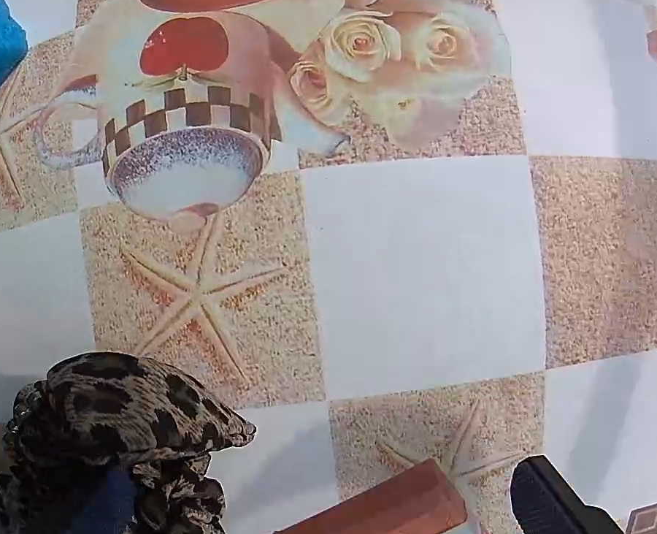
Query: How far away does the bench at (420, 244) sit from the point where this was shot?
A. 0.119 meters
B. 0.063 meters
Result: A
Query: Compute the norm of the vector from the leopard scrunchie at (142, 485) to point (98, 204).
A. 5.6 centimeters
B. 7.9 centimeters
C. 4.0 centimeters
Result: B
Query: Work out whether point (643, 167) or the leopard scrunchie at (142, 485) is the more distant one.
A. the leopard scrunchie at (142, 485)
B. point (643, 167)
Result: B
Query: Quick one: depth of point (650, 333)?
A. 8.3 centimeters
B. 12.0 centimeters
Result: B
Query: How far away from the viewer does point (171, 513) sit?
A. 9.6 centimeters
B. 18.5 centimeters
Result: A
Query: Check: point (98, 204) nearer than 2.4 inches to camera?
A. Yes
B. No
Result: B
